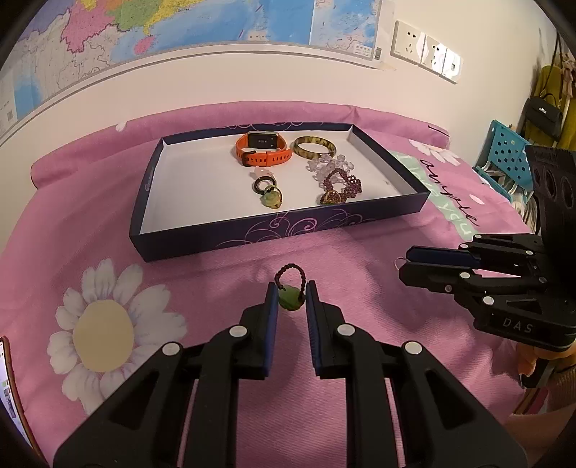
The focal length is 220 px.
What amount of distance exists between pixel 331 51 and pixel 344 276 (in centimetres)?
38.0

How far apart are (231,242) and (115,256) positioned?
0.366 ft

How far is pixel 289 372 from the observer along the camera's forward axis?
0.115m

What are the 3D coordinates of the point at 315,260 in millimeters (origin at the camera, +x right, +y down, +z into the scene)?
(20, 22, 175)

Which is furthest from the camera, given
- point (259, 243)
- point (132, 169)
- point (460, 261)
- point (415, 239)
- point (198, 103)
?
point (198, 103)

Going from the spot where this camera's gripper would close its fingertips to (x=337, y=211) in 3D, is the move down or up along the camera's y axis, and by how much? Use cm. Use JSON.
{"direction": "up", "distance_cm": 5.3}

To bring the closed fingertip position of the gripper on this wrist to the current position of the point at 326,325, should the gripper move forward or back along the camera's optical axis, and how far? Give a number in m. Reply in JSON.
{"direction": "back", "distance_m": 0.048}

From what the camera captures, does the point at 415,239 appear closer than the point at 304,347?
No

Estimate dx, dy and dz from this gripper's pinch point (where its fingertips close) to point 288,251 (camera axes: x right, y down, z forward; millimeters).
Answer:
(-1, -20, 48)

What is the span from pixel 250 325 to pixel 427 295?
15.4cm

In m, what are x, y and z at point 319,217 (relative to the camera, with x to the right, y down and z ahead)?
(0.024, -0.012, 0.181)

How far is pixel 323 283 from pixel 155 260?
13.5cm

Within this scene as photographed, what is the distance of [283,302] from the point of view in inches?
4.78

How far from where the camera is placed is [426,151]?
38.3 cm

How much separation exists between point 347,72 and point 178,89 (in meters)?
0.304

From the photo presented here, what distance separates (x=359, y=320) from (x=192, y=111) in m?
0.372

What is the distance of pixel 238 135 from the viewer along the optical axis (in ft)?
0.924

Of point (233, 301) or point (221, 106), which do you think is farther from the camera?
point (221, 106)

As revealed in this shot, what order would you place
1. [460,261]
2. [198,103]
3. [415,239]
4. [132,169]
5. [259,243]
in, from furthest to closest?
1. [198,103]
2. [132,169]
3. [415,239]
4. [259,243]
5. [460,261]

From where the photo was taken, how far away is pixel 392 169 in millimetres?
266

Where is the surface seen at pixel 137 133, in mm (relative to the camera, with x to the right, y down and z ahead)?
(-256, -166, 278)

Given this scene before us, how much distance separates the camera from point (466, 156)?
0.588 meters

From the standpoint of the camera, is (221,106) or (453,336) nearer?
(453,336)

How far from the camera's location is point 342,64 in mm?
316

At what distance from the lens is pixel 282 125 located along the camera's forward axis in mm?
294

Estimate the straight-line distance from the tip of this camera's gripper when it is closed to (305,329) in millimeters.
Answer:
32

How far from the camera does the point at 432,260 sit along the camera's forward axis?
0.467ft
